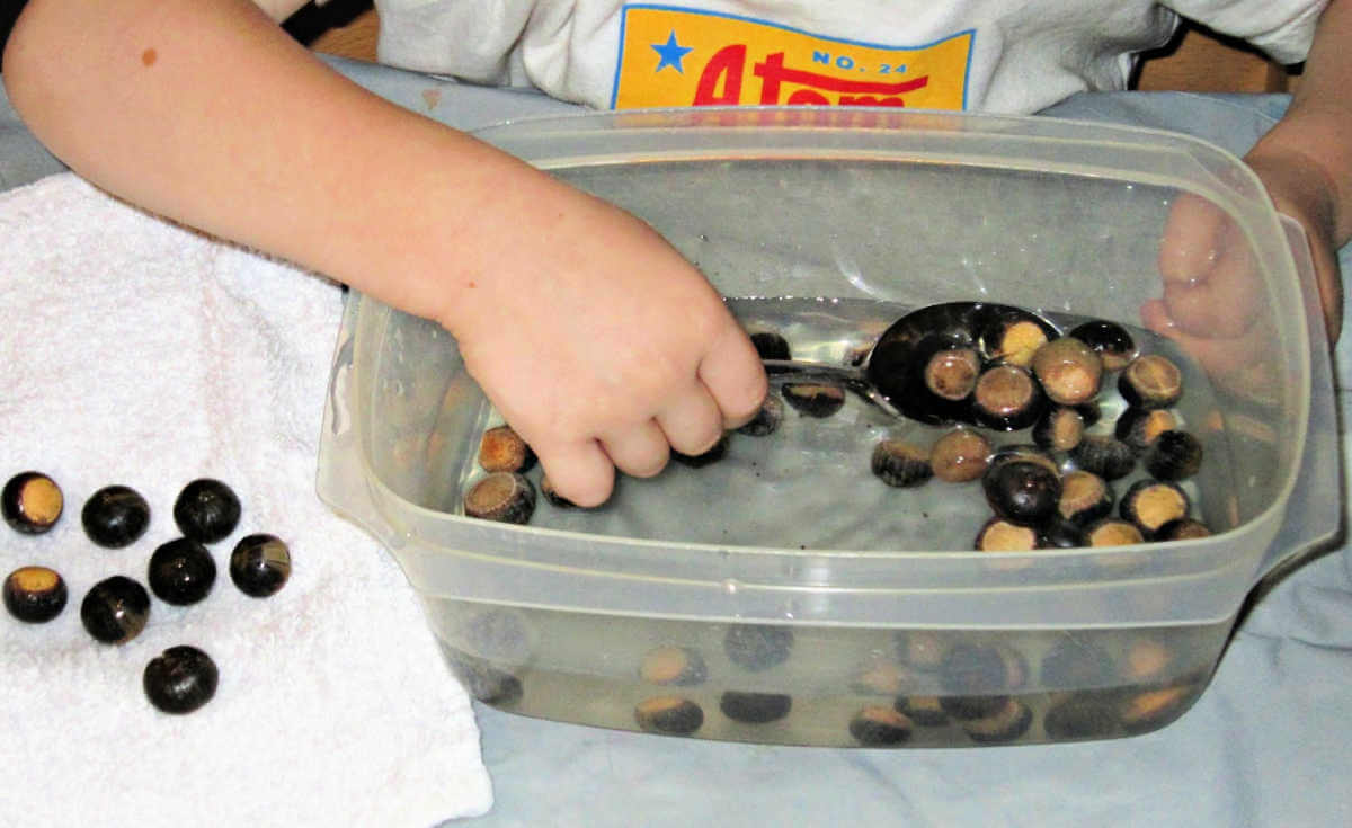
In camera coordinates, the plastic container handle at column 1319, row 443 has a depth of 505 millimeters.
The camera sees point column 290, row 385 at a depth of 622 millimeters.
In camera coordinates, point column 499, row 176 has a depth of 502 millimeters.
